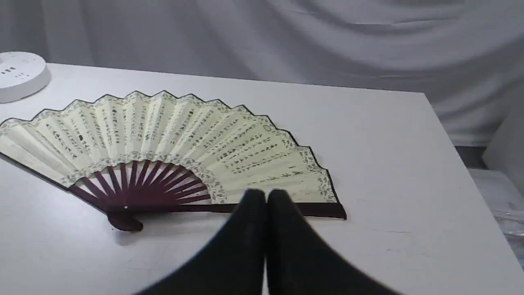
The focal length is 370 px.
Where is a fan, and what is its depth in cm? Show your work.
Location: (161, 153)
Edges: (26, 167), (311, 150)
Size in the image = √((311 - 26)² + (167 - 150)²) = 286 px
Physical size ≈ 44.9 cm
Distance = focal length × physical size / size in the image = 370 × 44.9 / 286 = 58.1 cm
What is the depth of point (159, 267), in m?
0.464
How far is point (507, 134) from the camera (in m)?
1.475
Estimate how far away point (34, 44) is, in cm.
127.2
